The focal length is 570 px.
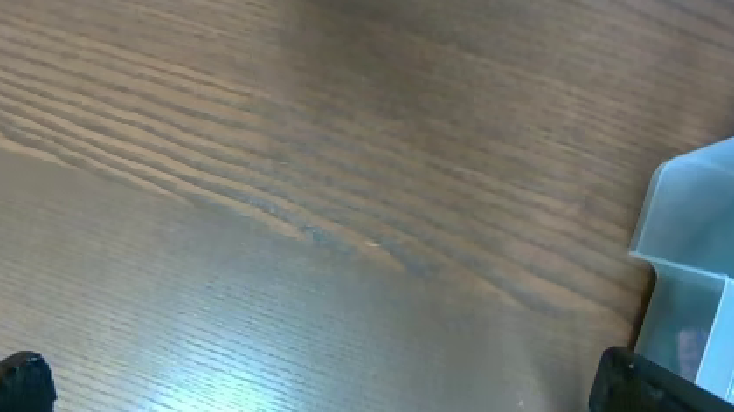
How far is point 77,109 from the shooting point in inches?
13.14

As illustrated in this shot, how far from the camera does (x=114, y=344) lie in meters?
0.333

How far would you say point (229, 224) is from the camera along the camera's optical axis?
0.340 metres

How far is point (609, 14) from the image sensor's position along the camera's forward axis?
0.365m

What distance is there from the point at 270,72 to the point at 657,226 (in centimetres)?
25.1

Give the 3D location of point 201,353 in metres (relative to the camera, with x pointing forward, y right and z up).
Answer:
(0.338, -0.100, -0.089)

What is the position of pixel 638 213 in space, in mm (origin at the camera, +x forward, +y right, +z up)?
(364, 165, -4)

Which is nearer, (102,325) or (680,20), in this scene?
(102,325)

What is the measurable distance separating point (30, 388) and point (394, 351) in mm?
278

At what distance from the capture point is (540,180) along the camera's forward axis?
359 mm

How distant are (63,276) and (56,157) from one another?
0.073 meters

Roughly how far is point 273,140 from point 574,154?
0.607ft

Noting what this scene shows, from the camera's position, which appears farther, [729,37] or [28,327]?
[729,37]

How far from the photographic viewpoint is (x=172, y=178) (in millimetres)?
338

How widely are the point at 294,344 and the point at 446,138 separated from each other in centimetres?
15.6

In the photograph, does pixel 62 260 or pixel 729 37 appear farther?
pixel 729 37

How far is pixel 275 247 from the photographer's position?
1.124ft

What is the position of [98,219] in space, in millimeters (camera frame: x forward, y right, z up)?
(334, -165, -8)

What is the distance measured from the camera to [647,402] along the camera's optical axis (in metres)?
0.085

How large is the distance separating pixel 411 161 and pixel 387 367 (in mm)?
125

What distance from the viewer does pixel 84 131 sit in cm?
33.4
